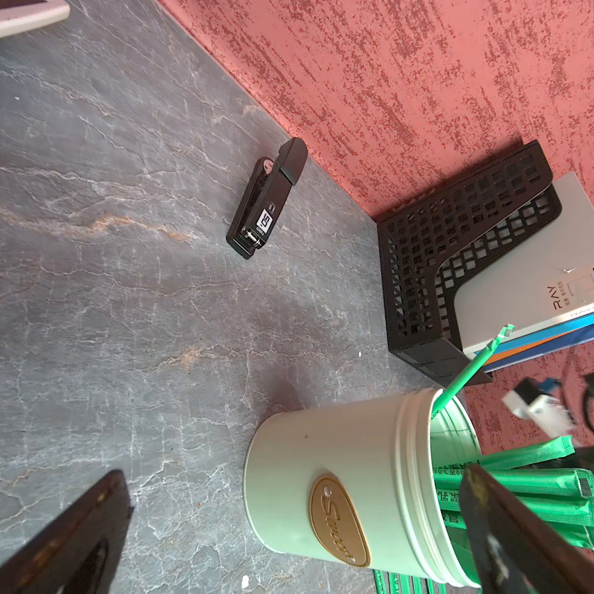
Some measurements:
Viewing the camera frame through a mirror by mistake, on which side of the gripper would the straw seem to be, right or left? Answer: left
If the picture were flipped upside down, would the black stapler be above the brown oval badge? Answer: no
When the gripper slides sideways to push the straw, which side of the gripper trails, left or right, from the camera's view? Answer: left
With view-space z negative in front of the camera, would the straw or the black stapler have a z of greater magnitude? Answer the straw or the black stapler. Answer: the black stapler
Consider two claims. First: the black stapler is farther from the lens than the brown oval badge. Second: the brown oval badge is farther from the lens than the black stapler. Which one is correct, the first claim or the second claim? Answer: the first claim
